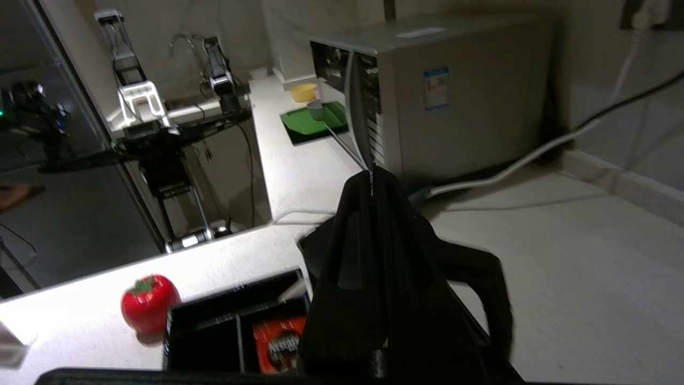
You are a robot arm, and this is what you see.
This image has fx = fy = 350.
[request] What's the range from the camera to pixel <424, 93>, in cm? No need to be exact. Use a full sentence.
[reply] The distance from the camera to pixel <424, 93> is 56cm.
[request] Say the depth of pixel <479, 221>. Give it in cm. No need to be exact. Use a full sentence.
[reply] Seen from the camera, pixel <479, 221> lies at a depth of 58cm.
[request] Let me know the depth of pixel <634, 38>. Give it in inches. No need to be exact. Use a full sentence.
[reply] From where the picture was taken, pixel <634, 38> is about 19in away.
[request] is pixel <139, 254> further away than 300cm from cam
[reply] no
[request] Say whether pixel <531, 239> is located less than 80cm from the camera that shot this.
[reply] yes
